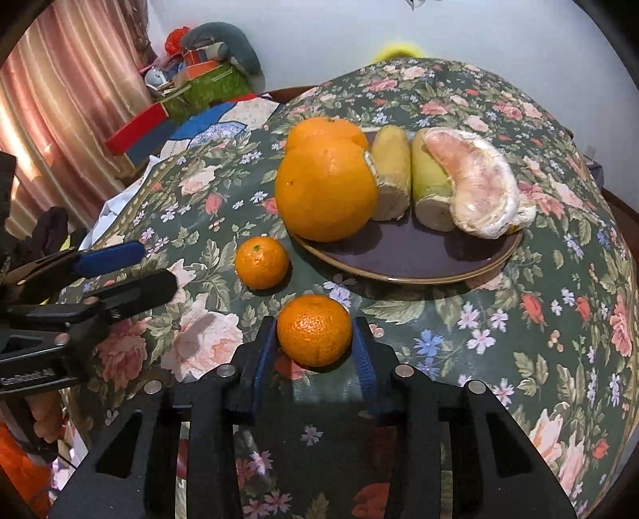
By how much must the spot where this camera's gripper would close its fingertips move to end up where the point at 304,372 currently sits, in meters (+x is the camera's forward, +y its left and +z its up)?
(-0.011, 0.005, -0.019)

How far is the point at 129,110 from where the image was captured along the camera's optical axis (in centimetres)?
100.9

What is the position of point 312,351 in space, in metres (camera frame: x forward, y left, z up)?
(0.102, 0.000, -0.037)

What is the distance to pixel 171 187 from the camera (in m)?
0.233

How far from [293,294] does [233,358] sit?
0.070 m

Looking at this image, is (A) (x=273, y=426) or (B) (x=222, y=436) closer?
(B) (x=222, y=436)

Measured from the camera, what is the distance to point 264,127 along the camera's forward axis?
26.5 cm

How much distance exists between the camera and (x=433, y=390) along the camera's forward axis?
64 mm

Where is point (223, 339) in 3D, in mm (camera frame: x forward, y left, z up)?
(136, 53, -45)

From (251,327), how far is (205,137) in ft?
2.740

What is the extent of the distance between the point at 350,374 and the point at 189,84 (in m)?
1.556

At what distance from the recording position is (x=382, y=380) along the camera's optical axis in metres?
0.074

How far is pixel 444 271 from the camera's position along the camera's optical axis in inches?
4.76

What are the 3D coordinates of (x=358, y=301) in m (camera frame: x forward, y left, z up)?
(0.140, -0.027, -0.021)

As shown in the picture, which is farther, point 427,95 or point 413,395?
point 427,95

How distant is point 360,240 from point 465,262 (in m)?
0.068

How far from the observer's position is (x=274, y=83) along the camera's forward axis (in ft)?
4.221

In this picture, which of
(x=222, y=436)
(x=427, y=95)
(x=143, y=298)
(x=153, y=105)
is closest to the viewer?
(x=222, y=436)

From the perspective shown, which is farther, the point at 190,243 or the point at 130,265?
the point at 190,243

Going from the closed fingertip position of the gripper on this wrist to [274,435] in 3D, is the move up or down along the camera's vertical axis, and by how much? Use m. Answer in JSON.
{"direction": "down", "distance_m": 0.047}

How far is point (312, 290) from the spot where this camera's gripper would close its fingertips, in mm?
30

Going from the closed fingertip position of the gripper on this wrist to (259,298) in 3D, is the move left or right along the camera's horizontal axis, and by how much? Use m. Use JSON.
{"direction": "left", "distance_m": 0.034}

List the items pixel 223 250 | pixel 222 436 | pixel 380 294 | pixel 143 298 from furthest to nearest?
pixel 223 250, pixel 380 294, pixel 143 298, pixel 222 436

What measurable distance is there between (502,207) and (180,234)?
0.767ft

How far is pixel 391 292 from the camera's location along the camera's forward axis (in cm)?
13.8

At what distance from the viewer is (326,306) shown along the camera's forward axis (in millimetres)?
111

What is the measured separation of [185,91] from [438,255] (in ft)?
5.170
